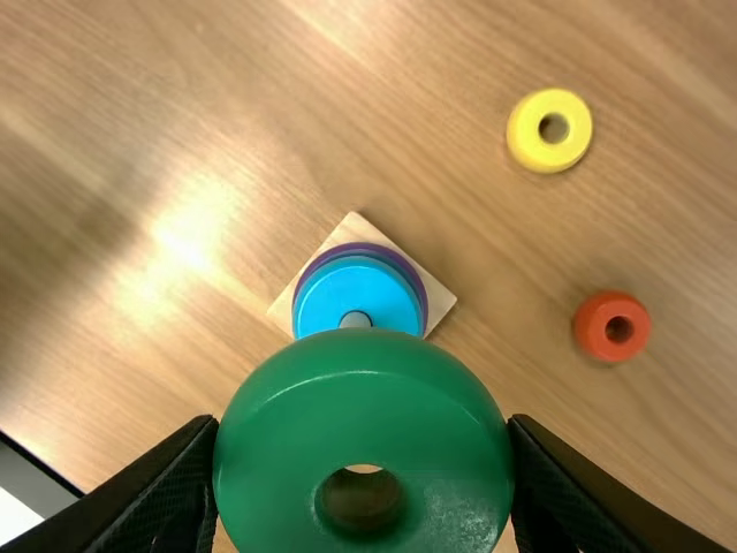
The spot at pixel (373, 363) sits 3 inches from the camera.
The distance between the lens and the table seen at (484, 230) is 11 inches.
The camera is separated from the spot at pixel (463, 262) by 11 inches.
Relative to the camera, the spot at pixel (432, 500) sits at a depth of 3 inches.
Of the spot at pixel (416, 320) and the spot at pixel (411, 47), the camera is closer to the spot at pixel (416, 320).
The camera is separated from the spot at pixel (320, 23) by 11 inches.
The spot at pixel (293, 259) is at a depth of 11 inches.
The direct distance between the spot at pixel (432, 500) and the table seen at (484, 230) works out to 9 inches.
